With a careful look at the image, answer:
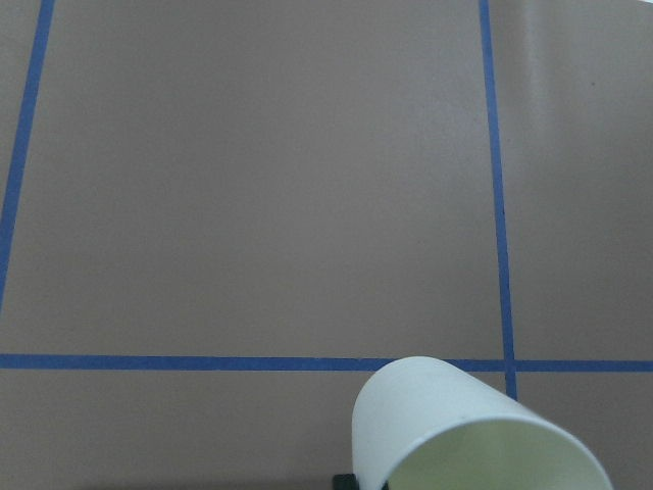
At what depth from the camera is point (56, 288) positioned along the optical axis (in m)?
0.347

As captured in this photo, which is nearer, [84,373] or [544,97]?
[84,373]

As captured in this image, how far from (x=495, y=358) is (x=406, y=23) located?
0.324 meters

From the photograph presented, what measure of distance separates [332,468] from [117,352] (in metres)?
0.181

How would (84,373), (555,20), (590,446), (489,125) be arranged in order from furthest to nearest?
(555,20), (489,125), (590,446), (84,373)

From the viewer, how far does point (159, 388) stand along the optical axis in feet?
1.135

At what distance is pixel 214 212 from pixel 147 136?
8.4 centimetres

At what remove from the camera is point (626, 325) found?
436 mm

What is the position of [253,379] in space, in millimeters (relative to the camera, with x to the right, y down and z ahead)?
(-56, 100, 360)

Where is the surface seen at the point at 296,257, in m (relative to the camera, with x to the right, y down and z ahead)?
(-0.025, 0.008, 0.388)

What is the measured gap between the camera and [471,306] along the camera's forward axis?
1.343 ft

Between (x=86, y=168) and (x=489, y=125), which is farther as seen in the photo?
(x=489, y=125)

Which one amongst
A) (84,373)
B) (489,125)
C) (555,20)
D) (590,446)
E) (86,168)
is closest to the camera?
(84,373)

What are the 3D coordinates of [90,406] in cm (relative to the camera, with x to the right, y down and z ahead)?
(-16.7, 11.2, 33.4)

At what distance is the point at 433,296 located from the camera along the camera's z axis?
40.4cm

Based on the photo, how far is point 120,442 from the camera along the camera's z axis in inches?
13.12

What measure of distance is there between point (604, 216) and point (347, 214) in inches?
10.09

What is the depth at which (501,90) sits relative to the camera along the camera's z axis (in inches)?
18.36

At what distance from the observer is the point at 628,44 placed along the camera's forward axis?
1.685ft

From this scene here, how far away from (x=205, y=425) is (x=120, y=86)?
27.8 centimetres

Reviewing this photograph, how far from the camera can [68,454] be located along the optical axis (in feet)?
1.067

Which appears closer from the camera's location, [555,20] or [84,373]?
[84,373]

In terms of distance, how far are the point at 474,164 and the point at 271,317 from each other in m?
0.234
